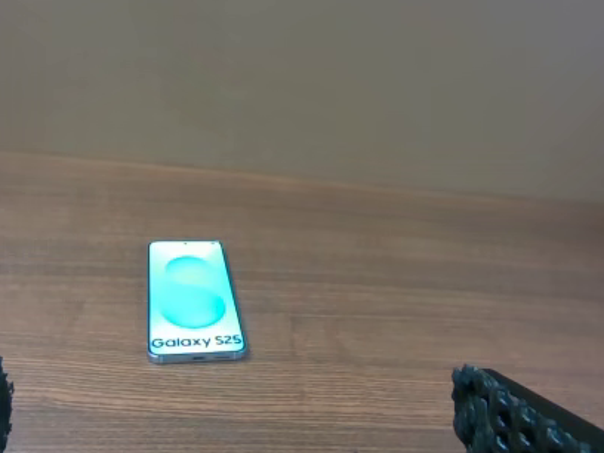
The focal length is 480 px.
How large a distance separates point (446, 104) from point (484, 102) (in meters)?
0.049

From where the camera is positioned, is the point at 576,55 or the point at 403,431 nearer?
the point at 403,431

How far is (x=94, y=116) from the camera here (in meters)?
0.557

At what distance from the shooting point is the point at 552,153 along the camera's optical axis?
0.682 m

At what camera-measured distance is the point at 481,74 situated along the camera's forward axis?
0.610 metres

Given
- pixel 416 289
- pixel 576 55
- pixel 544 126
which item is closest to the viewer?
pixel 416 289

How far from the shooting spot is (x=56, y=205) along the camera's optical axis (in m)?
0.466

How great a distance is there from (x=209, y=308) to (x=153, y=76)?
0.320 metres

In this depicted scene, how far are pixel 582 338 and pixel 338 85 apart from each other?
1.184 ft

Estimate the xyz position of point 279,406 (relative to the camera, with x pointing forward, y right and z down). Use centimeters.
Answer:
(30.5, -1.5, 11.4)

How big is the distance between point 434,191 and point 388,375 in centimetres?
36.5

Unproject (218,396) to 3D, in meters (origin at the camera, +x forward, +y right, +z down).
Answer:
(0.302, -0.054, 0.108)

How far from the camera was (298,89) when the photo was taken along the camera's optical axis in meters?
0.582

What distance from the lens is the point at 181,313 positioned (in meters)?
0.353

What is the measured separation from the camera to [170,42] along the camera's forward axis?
0.530 m

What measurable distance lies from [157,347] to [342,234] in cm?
25.2

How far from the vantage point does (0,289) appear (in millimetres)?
344

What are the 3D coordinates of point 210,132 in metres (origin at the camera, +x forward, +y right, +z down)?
(0.591, -0.115, -0.118)

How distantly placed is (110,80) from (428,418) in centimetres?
47.8

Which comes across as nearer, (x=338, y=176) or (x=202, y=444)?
(x=202, y=444)

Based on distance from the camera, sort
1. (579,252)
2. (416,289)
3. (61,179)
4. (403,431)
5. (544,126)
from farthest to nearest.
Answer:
1. (544,126)
2. (579,252)
3. (61,179)
4. (416,289)
5. (403,431)

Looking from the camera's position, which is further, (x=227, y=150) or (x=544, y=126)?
(x=544, y=126)

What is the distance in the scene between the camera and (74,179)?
51.7 centimetres
